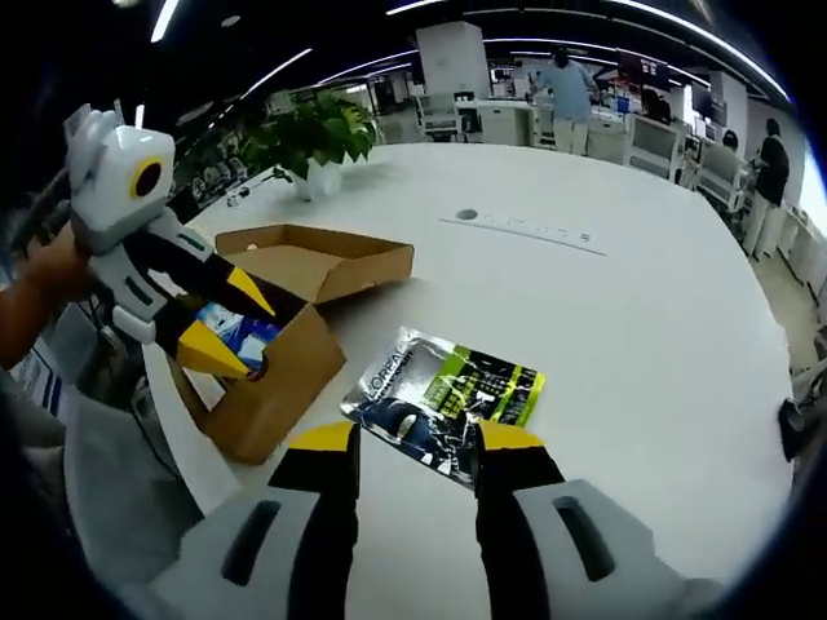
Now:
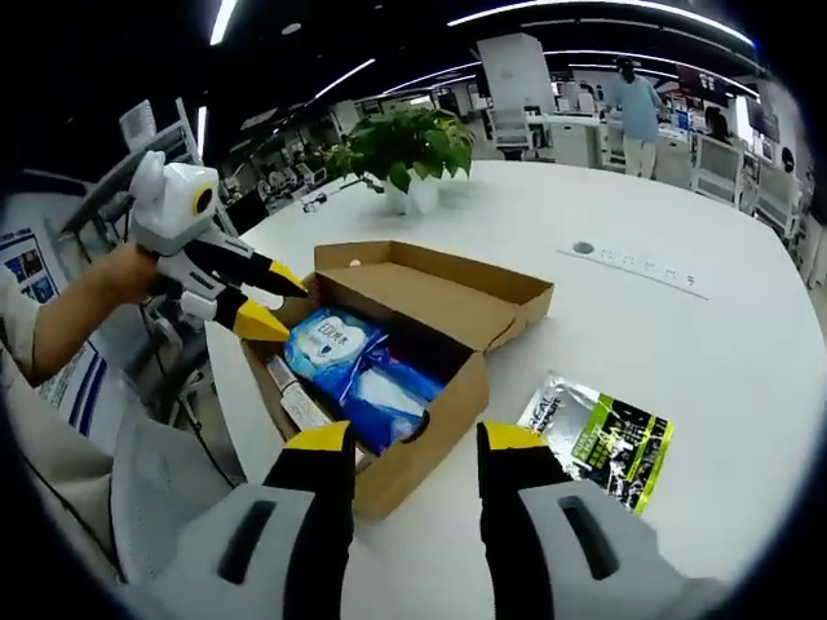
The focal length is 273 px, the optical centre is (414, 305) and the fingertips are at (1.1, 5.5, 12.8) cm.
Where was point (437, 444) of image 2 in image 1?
[295, 388]
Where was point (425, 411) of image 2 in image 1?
[264, 356]
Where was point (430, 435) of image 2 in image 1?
[278, 378]
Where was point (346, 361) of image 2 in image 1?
[235, 330]
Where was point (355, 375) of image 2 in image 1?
[237, 340]
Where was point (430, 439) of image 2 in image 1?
[279, 383]
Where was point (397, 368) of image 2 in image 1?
[271, 331]
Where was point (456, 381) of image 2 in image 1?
[289, 330]
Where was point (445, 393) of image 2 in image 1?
[279, 338]
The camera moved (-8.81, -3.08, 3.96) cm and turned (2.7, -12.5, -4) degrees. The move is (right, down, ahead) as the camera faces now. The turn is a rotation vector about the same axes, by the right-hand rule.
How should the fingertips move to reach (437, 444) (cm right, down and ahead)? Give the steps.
Same point in image 1: (295, 388)
Lens distortion: too large to triangulate
Depth by eye ≈ 20.0 cm
Right of the camera ≈ 1.8 cm
Down from the camera ≈ 11.3 cm
Offset = (right, down, depth) − fingertips = (1.8, 11.3, 20.0) − (1.1, 5.5, 12.8) = (0.7, 5.8, 7.2) cm
If I closed now, would that point be between the fingertips? no
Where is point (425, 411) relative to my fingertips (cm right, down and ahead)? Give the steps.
Same point in image 1: (264, 356)
Lens distortion: too large to triangulate
Depth by eye ≈ 17.5 cm
Right of the camera ≈ 0.7 cm
Down from the camera ≈ 7.2 cm
Offset = (right, down, depth) − fingertips = (0.7, 7.2, 17.5) − (1.1, 5.5, 12.8) = (-0.4, 1.7, 4.7) cm
If I closed now, would that point be between the fingertips? no
